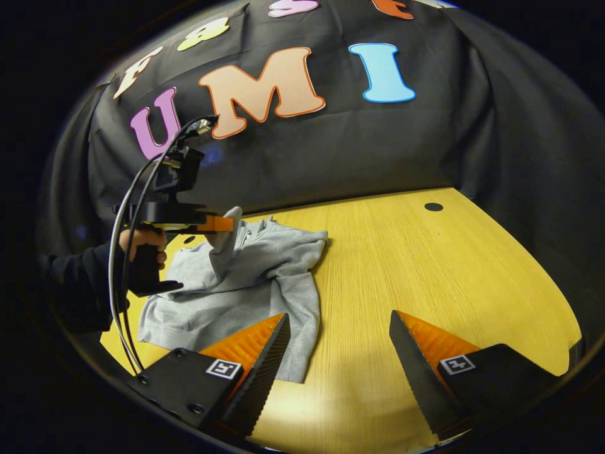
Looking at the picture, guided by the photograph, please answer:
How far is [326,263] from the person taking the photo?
414mm

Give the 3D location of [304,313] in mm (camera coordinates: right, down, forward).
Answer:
(-1, 152, 292)

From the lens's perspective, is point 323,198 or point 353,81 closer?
point 353,81

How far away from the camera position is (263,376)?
76mm

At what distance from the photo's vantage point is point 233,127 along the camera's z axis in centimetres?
57.1

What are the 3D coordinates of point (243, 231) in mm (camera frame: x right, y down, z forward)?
(-187, 16, 623)

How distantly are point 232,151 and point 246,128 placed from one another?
0.334ft

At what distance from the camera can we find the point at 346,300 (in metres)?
0.310

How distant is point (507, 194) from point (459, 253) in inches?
21.27

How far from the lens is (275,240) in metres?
0.527

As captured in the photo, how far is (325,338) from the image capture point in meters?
0.255

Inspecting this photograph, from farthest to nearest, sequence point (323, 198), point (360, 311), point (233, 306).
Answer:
1. point (323, 198)
2. point (233, 306)
3. point (360, 311)

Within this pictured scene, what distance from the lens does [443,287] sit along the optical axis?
261 mm

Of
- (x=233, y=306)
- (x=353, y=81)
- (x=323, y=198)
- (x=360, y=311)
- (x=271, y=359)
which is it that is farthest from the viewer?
(x=323, y=198)

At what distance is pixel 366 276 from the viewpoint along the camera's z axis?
34.6cm

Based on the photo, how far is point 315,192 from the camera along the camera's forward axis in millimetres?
670

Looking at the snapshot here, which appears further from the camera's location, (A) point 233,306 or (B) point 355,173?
(B) point 355,173

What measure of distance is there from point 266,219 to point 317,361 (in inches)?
22.31

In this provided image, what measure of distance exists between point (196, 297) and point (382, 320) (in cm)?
39.5

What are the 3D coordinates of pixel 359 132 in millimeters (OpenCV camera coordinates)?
(160, -326, 537)

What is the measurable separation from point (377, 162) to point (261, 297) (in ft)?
1.770

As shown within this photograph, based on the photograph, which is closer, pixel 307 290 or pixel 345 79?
pixel 307 290

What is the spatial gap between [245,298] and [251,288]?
0.029m
